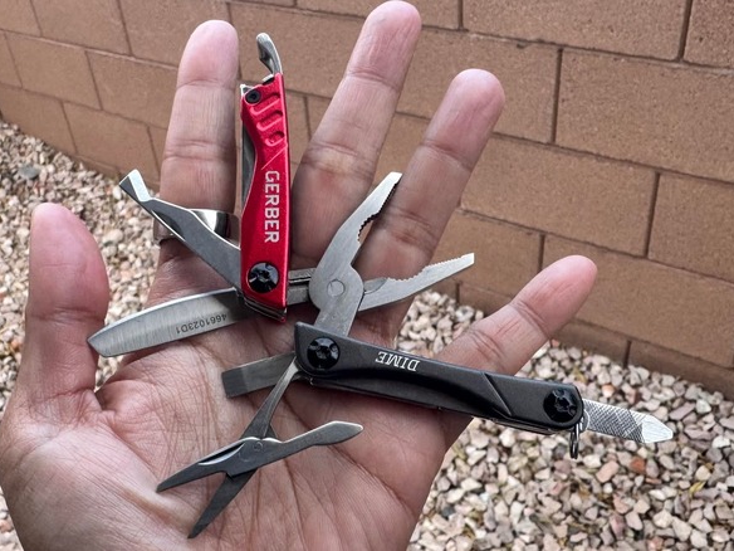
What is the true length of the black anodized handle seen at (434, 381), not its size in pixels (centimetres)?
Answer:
Around 6.9 centimetres, longest side.
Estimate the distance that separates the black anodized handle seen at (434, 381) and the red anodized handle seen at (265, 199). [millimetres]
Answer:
The distance is about 62 millimetres.
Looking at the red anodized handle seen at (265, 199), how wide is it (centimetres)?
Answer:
roughly 1.1 centimetres
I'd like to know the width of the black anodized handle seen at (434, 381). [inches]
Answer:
roughly 0.4 inches
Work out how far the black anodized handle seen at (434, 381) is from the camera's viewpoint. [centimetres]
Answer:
The depth is 27.0 centimetres.
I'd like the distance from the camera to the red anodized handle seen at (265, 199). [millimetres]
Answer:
284 millimetres from the camera.
